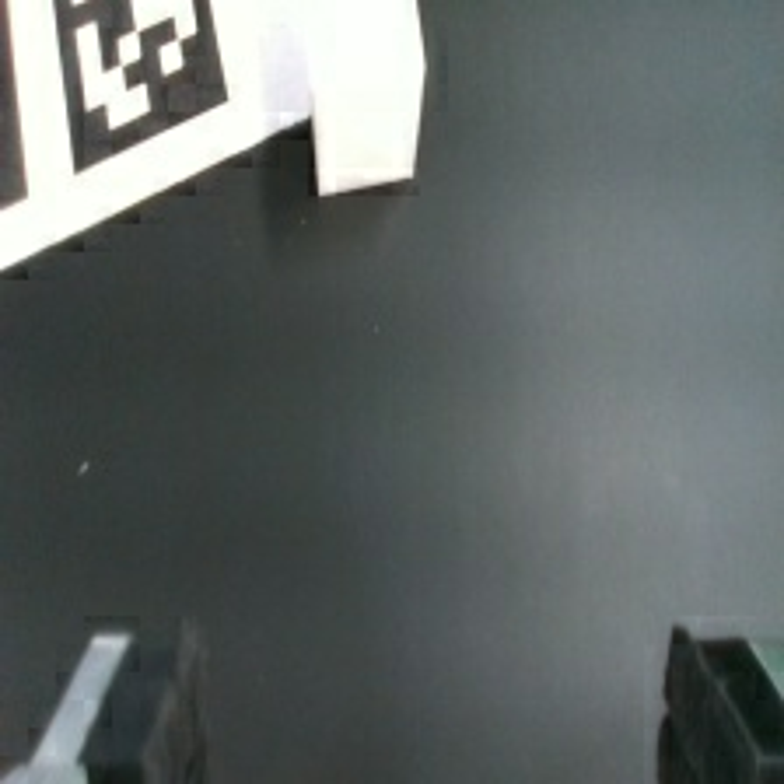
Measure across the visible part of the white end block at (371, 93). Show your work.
Actual size ≈ 2.9 cm
Opposite edges: (312, 98), (420, 89)
Size in the image = √((420 - 312)² + (98 - 89)²) = 108 px
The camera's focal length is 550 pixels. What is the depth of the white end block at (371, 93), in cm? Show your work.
Distance from the camera = focal length · actual size / size in the image = 550 · 2.9 / 108 = 14.8 cm
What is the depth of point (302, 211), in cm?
17.1
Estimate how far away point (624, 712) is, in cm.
14.6
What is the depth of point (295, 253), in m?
0.168
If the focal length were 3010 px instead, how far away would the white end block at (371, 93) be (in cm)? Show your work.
Distance from the camera = focal length · actual size / size in the image = 3010 · 2.9 / 108 = 80.8 cm
